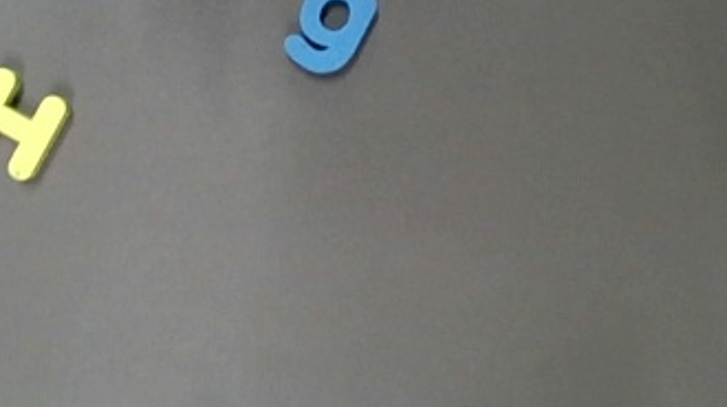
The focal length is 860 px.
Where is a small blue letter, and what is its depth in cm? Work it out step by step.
Position in the image: (320, 51)
Opposite edges: (301, 12), (361, 44)
Size in pixels = √((361 − 301)² + (44 − 12)²) = 68 px
Physical size ≈ 2.4 cm
Distance from the camera = focal length × physical size ÷ size in pixels = 860 × 2.4 ÷ 68 = 30.4 cm
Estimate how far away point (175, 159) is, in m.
0.302
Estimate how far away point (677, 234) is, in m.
0.299
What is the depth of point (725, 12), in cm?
29.9
